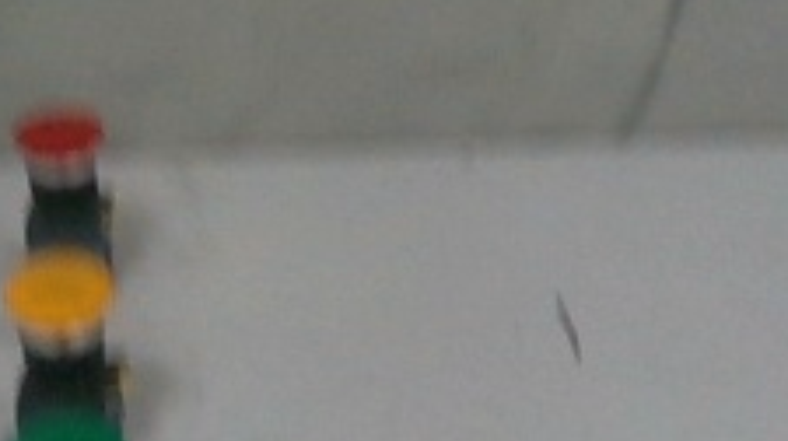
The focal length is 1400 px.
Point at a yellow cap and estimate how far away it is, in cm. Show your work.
Location: (61, 288)
Edges: (5, 297), (110, 297)
Size in the image = 110 - 5 = 105 px
Physical size ≈ 3.5 cm
Distance = focal length * physical size / size in the image = 1400 * 3.5 / 105 = 46.7 cm
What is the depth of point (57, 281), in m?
0.472
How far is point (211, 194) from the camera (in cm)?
67.3
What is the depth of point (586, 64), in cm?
67.6
